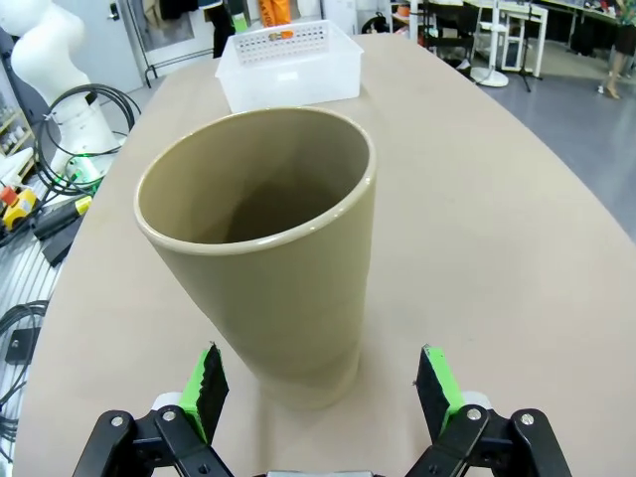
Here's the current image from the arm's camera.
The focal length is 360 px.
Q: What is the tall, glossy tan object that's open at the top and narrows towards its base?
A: It's a cup standing upright on the table.
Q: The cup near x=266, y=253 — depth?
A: 9.2 cm.
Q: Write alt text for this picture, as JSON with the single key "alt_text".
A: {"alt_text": "A tan cup stands on a beige table in front of a gripper with black and green fingers, with a white plastic basket behind it and a white robot arm to the left."}
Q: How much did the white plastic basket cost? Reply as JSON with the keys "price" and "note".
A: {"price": null, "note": "The photo doesn't show what the basket cost, so I can't tell."}
